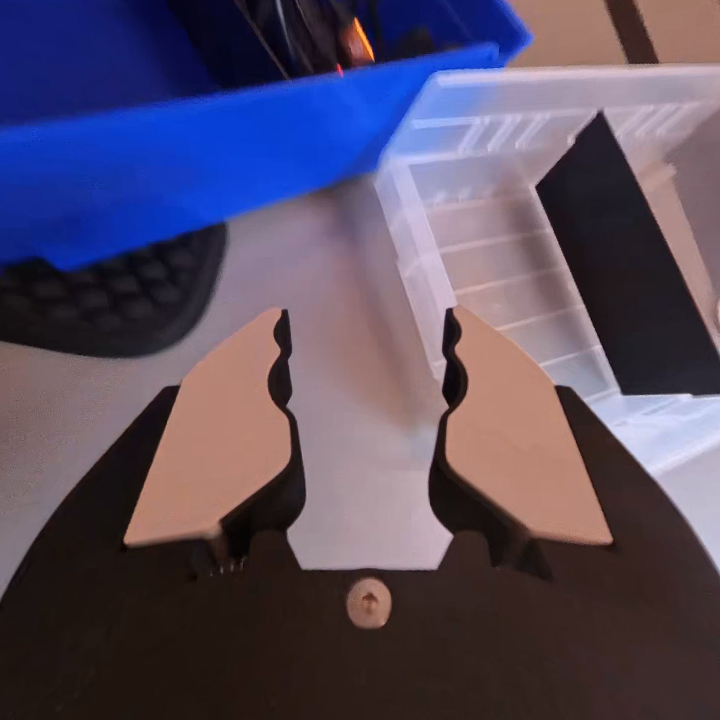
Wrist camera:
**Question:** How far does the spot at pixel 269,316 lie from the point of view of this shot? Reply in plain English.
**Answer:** I'd say 11.9cm.

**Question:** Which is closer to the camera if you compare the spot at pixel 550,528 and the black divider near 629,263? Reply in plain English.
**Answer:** Looks like the spot at pixel 550,528.

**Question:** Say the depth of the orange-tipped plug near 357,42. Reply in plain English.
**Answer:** It's roughly 20.0cm from the lens.

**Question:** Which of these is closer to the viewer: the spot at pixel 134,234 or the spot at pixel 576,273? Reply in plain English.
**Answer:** The spot at pixel 134,234 is closer to the camera.

